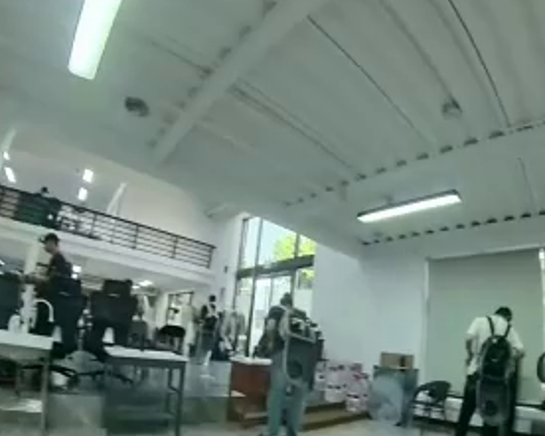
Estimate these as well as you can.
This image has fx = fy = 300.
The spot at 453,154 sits 2.68 metres from the camera.
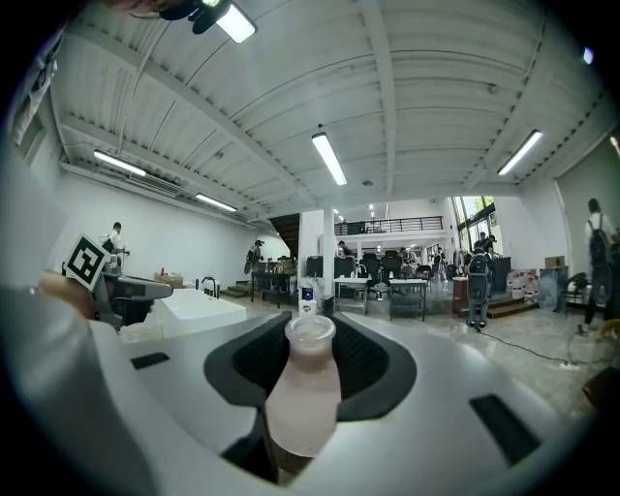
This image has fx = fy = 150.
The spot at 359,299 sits 3.40 metres from the camera.
